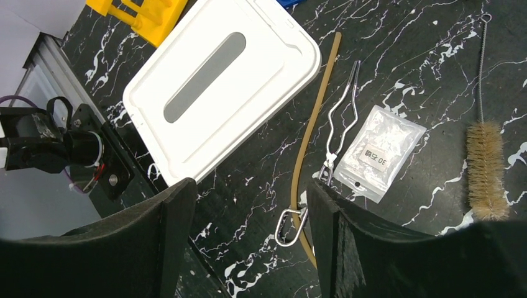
Which side of the white packet at (388, 136) would I tap, right or left as seen in the image, to move it closer to the white lid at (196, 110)?
right
If a finger tracing straight across the picture must touch the white lid before the white packet at (388, 136), does it start from the right or left?
left
